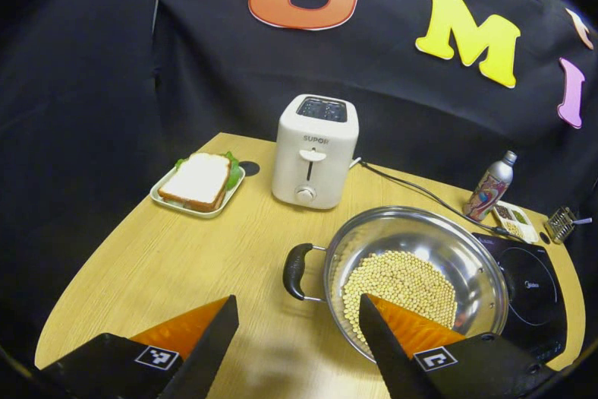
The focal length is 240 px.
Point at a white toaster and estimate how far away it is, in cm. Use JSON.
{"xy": [319, 119], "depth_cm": 36.6}
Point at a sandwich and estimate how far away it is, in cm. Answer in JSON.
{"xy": [194, 188], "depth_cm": 36.2}
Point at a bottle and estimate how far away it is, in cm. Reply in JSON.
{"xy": [498, 176], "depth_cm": 38.3}
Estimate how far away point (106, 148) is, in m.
0.476
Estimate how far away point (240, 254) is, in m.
0.323
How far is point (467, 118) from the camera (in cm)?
55.9
